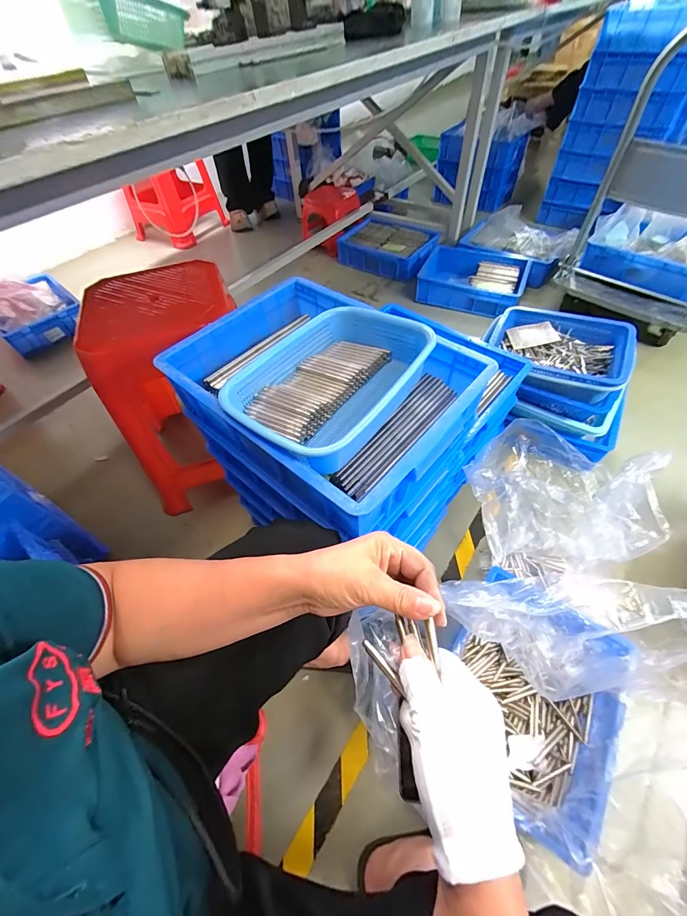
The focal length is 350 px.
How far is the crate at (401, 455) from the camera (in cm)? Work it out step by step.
Endpoints: (155, 360), (466, 479)
Real size ~ 50.3 cm
Size in pixels = sqrt((466 - 155)**2 + (479 - 360)**2) = 333 px
Distance from the camera = focal length * real size / size in pixels = 350 * 50.3 / 333 = 52.9 cm
